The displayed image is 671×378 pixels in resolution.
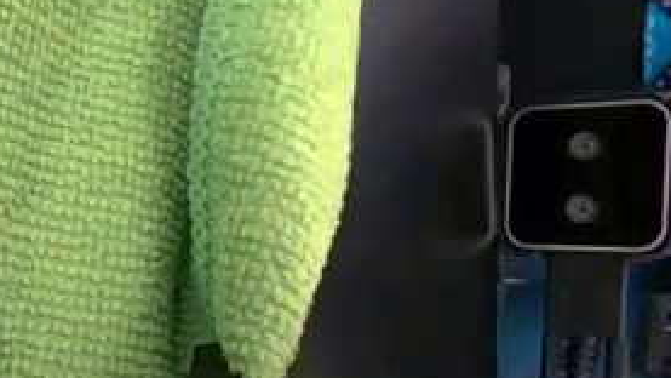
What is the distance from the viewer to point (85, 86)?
122 millimetres

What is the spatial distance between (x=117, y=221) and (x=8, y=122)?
2.3cm

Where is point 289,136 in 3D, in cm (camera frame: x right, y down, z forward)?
(-0.7, -0.7, 11.1)

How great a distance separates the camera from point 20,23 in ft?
0.37

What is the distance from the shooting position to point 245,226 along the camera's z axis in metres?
0.10

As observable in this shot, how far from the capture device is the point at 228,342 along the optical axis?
0.326ft

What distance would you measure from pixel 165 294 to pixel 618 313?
168 millimetres

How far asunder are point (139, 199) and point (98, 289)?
16 millimetres

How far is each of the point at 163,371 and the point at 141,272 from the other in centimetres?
1.6

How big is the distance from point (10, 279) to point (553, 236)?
7.28 inches

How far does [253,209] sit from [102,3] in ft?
0.16

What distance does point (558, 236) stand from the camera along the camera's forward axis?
0.833 feet

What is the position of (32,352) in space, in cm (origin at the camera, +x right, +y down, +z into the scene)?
(-4.4, 2.4, 10.7)

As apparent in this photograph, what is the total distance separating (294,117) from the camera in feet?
0.37

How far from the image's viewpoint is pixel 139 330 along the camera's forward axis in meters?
0.12

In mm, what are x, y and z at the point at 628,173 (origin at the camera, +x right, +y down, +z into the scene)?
(83, -4, 250)

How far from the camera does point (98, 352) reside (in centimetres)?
11.5

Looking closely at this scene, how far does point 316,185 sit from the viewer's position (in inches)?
4.34
